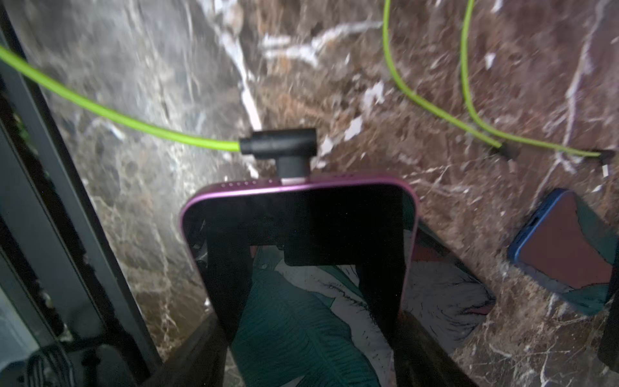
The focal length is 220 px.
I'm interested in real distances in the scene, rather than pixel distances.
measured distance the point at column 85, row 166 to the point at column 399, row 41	19.0 cm
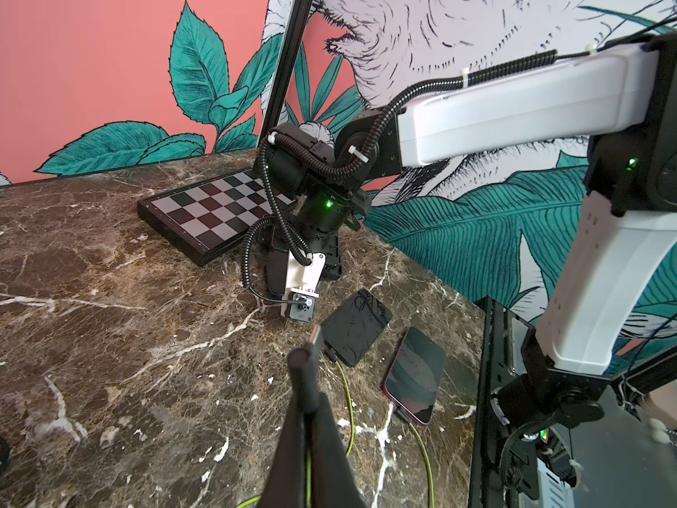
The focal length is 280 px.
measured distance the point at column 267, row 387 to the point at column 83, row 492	17.5 cm
